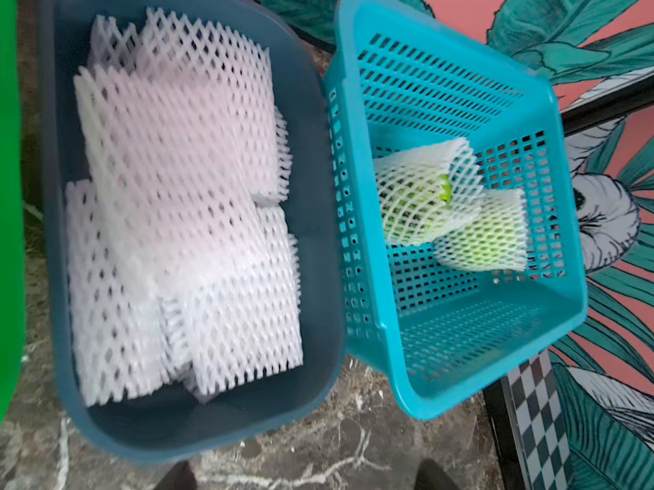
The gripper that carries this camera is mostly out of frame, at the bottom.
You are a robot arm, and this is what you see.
[request] Does the end effector need a leftward or rightward shift to align with the blue basket at (442, 327)?
[reply] right
[request] Range to the blue basket at (442, 327)? Measure in cm.
[reply] about 34.9 centimeters
